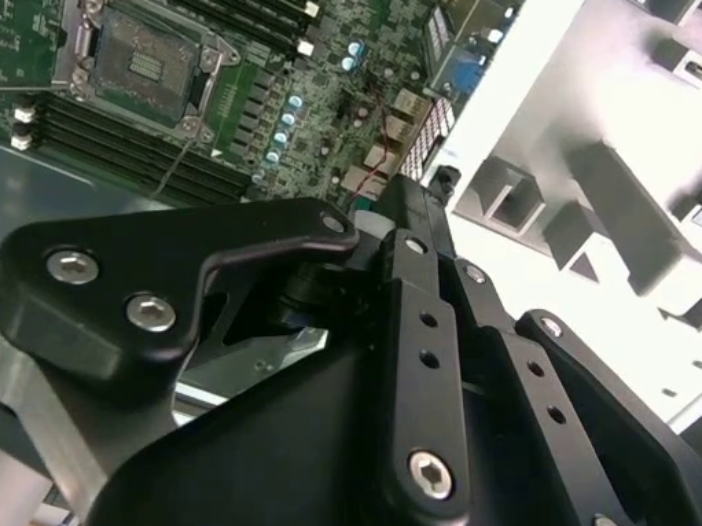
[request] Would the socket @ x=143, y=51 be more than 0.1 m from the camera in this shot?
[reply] Yes.
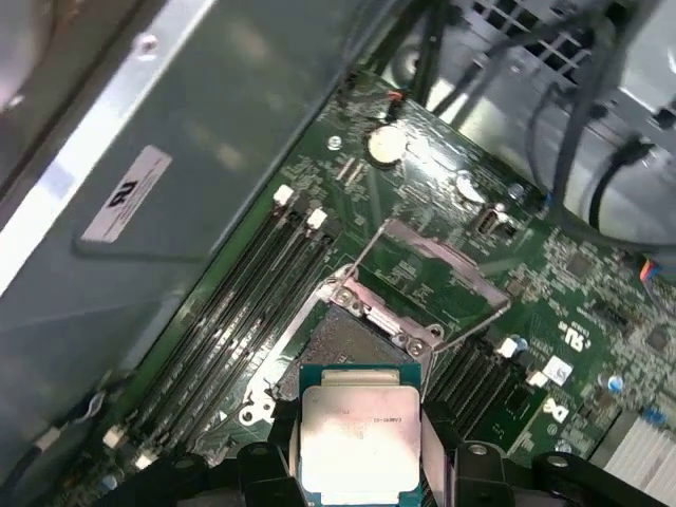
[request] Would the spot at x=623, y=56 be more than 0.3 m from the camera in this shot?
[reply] No.
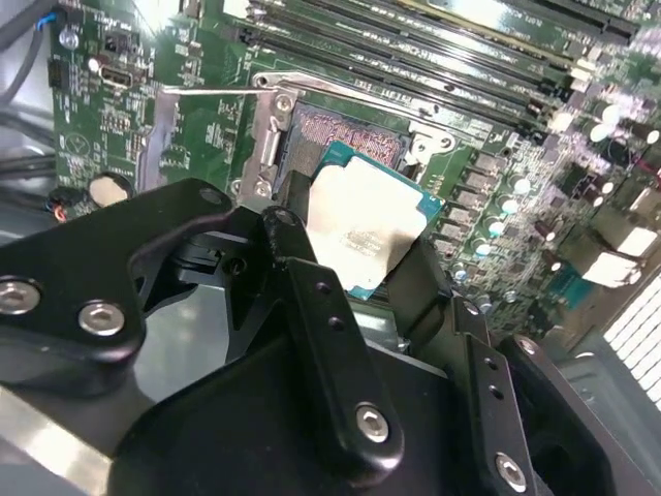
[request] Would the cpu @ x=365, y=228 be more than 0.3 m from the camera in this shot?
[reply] No.
